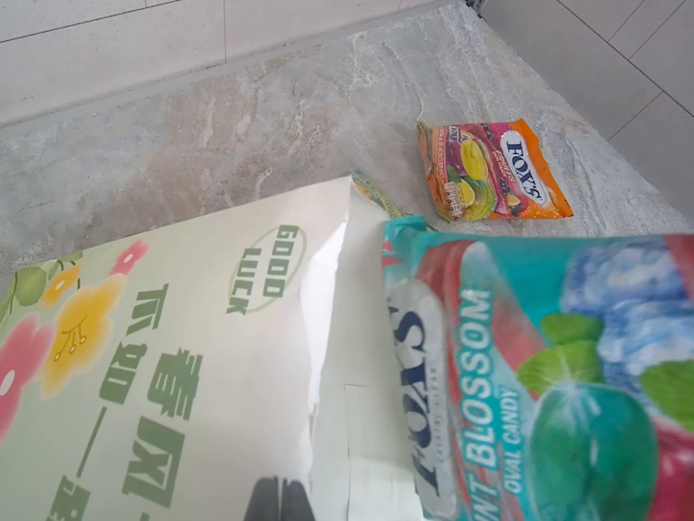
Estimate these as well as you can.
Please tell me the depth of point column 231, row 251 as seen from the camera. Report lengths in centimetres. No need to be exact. 15 centimetres.
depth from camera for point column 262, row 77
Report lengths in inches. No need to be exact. 20 inches.
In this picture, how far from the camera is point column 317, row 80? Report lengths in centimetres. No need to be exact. 54 centimetres.
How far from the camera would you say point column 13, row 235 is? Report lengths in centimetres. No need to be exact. 33 centimetres.
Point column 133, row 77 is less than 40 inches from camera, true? Yes.
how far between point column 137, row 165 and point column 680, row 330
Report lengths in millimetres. 444 millimetres.
